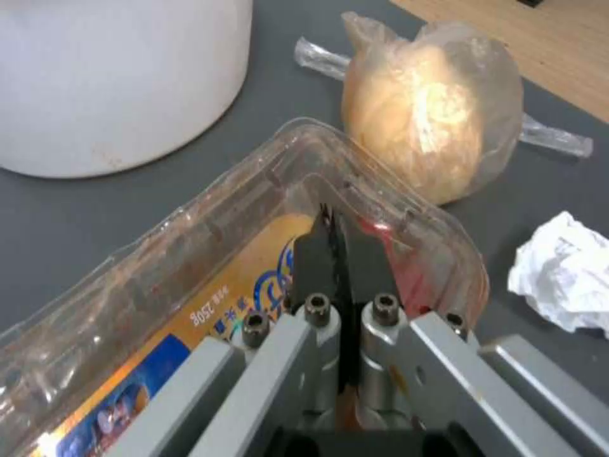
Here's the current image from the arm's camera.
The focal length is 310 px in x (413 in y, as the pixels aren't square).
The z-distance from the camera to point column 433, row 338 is 2.9 inches.
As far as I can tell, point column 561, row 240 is 5.7 inches from the camera.
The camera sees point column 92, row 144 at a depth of 6.2 inches.
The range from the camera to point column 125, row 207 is 6.2 inches.
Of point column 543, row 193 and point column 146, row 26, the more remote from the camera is point column 543, row 193.
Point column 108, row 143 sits 6.3 inches from the camera.
